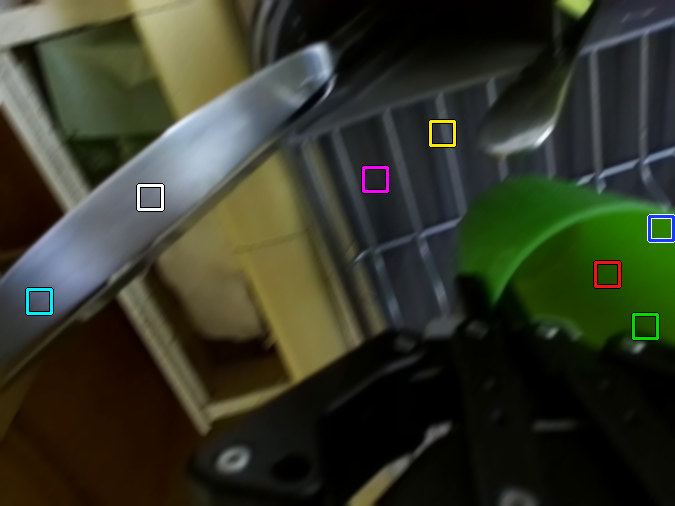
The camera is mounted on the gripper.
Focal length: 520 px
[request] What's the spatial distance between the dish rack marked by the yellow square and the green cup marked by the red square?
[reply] Roughly 14.4 centimeters.
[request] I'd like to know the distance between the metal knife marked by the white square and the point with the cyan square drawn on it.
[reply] Looks like 3.6 centimeters.
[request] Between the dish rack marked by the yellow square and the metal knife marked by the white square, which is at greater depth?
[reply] Probably the dish rack.
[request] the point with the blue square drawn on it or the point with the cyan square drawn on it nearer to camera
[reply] The point with the cyan square drawn on it, it seems.
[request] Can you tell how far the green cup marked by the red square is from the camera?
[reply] 19.3 centimeters, roughly.
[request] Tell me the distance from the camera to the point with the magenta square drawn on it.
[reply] About 31.4 centimeters from the camera.
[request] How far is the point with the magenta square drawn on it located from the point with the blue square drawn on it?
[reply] They're about 17.6 centimeters apart.
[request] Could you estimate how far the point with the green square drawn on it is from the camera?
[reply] Looks like 17.6 centimeters.
